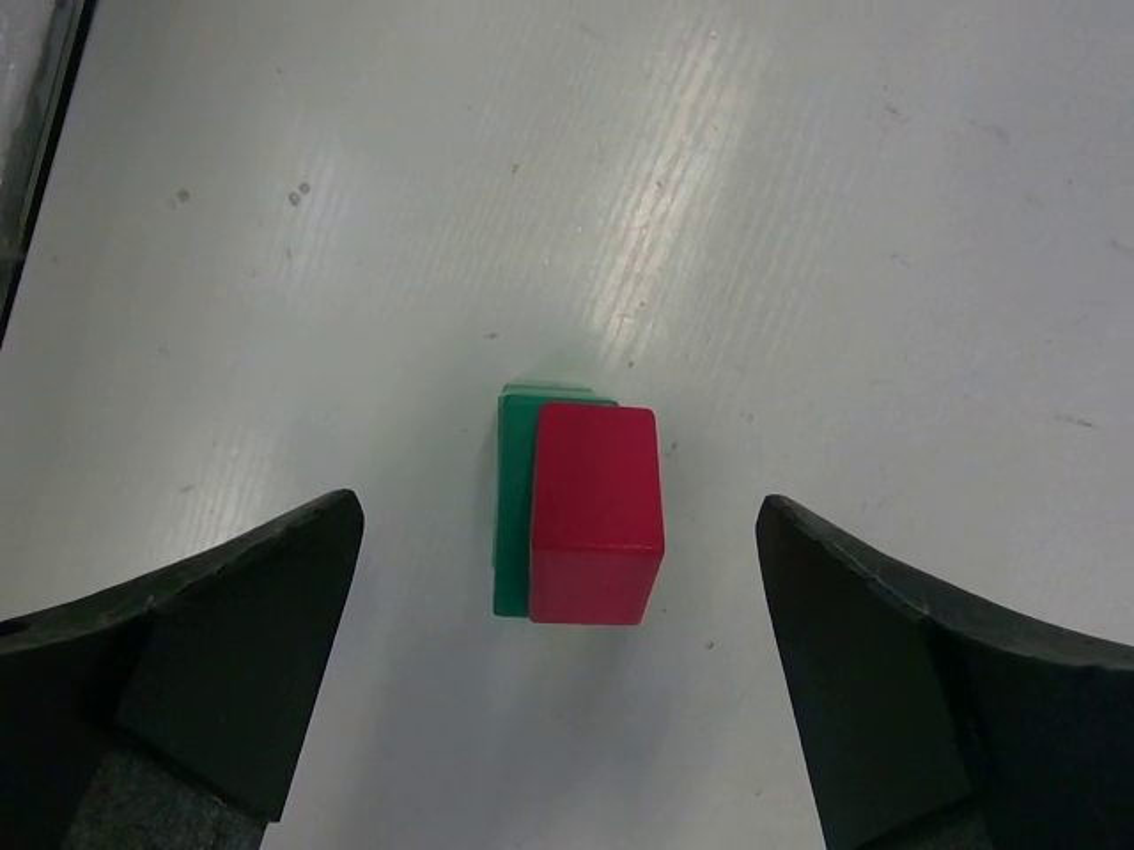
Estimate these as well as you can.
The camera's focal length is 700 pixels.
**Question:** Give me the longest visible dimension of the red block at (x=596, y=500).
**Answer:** 5.5 cm.

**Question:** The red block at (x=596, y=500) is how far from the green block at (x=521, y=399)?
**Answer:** 3.8 cm.

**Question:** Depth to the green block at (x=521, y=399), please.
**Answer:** 18.1 cm.

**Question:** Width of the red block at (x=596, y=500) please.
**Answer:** 2.9 cm.

